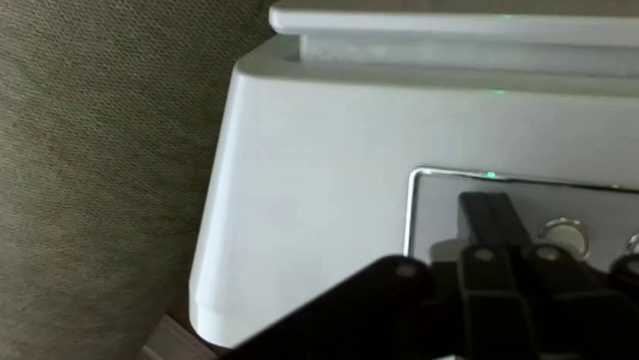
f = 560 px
dist the spot at (296, 15) to the spot at (300, 210) (inches): 2.7
the spot at (254, 116) → the spot at (25, 268) length (inches): 13.4
the spot at (25, 268) vs the spot at (423, 45) farther: spot at (25, 268)
d(the spot at (445, 203), the spot at (423, 45)) (inches): 2.2
the spot at (468, 171) camera range (inches): 6.9
the spot at (445, 203) depth estimate (inches): 7.1
the spot at (300, 210) distance to camera (inches): 7.9
